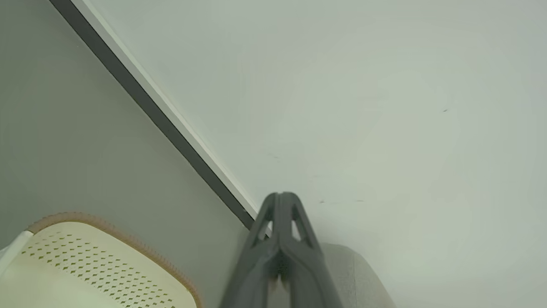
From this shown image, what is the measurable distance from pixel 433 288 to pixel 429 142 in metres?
0.58

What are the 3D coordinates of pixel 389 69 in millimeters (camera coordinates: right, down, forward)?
(219, -157, 580)

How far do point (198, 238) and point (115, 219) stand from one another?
0.22m

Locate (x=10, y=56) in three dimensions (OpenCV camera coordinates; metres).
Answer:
(-0.427, -0.160, 0.498)

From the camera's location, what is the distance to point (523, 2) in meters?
0.49

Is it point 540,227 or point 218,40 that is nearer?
point 218,40

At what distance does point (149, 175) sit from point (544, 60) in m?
0.79

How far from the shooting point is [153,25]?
588 mm

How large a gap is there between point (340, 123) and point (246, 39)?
0.25 meters

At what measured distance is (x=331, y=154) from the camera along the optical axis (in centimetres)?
69.7

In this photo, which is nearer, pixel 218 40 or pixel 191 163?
pixel 218 40

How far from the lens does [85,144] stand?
558 mm

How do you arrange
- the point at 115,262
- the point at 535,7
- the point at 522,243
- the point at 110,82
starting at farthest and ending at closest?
1. the point at 522,243
2. the point at 110,82
3. the point at 535,7
4. the point at 115,262

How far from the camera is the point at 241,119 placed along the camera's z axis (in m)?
0.67

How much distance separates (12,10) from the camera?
0.53m

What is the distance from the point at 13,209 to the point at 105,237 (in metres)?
0.16

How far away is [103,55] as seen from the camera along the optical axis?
621mm

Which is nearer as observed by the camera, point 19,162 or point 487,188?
point 19,162

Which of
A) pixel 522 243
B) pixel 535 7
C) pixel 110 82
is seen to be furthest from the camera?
pixel 522 243

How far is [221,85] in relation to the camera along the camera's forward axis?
637 mm

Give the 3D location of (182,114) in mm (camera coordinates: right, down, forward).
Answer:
(-199, -87, 684)

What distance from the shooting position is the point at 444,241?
80.8cm

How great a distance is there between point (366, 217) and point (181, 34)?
2.009 ft
